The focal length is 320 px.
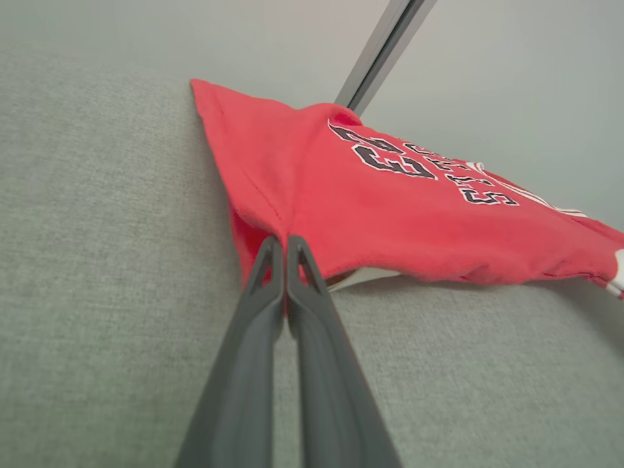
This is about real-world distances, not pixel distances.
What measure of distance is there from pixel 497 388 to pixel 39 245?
217mm

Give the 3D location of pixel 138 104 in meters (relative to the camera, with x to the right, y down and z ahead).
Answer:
(-0.112, -0.084, 0.195)

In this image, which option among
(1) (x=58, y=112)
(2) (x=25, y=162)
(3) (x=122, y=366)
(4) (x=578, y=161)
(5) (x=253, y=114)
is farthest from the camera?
(4) (x=578, y=161)

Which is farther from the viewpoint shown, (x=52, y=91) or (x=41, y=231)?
(x=52, y=91)

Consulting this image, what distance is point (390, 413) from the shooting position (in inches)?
5.24

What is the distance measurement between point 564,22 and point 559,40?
3.0 centimetres

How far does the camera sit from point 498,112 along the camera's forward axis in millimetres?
641

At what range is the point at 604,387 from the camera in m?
0.204

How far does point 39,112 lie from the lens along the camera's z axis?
6.12 inches

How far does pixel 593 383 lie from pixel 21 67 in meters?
0.404

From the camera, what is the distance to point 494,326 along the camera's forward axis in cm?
19.5

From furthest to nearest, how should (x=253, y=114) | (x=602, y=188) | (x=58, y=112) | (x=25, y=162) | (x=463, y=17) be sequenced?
(x=602, y=188)
(x=463, y=17)
(x=253, y=114)
(x=58, y=112)
(x=25, y=162)

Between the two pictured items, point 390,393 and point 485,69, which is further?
point 485,69

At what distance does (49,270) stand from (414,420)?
0.508 ft

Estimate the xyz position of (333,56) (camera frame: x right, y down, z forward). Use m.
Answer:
(0.035, -0.292, 0.515)

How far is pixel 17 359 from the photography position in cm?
9.1

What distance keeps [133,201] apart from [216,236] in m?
0.042

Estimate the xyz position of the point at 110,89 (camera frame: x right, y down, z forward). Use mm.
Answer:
(-131, -94, 194)

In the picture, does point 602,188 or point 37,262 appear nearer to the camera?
point 37,262

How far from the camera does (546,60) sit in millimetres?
565

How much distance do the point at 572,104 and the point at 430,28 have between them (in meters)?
0.365

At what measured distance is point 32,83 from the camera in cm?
16.9

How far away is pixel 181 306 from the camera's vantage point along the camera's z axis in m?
0.123
